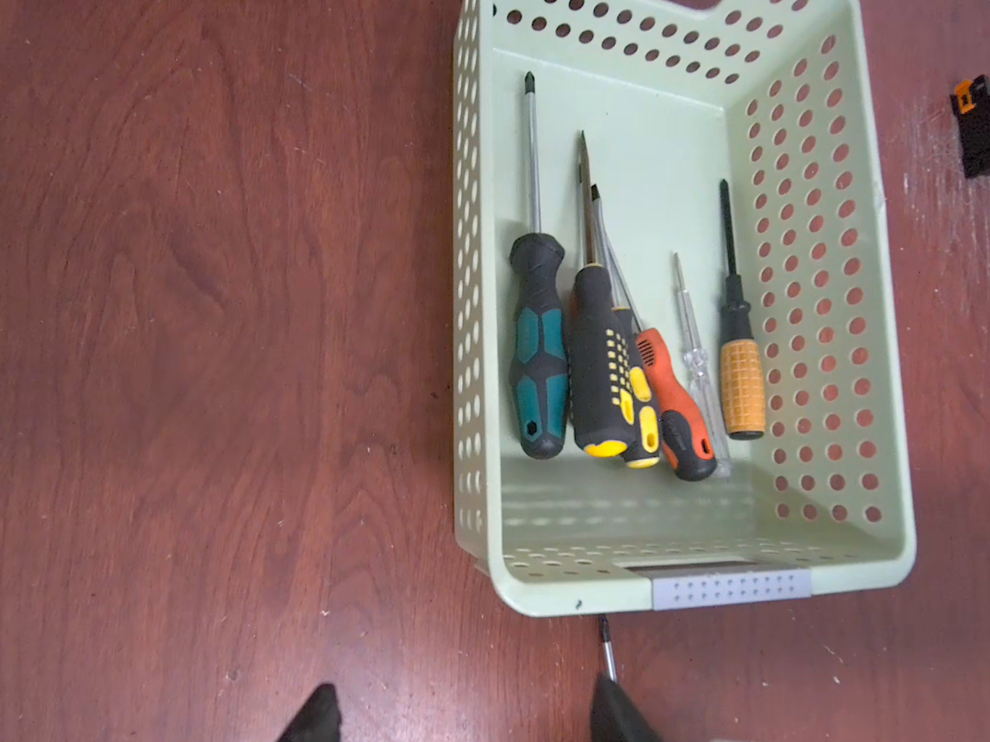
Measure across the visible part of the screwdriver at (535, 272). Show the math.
Physical size ≈ 21.1 cm
Endpoints: (529, 72), (541, 458)
Size in the image = √((541 - 529)² + (458 - 72)²) = 386 px
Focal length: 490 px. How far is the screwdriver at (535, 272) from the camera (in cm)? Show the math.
Distance from the camera = focal length · physical size / size in the image = 490 · 21.1 / 386 = 26.8 cm
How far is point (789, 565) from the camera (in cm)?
21.2
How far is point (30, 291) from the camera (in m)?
0.212
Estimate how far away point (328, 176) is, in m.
0.254
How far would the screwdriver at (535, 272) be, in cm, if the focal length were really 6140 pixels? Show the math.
Distance from the camera = focal length · physical size / size in the image = 6140 · 21.1 / 386 = 335.6 cm
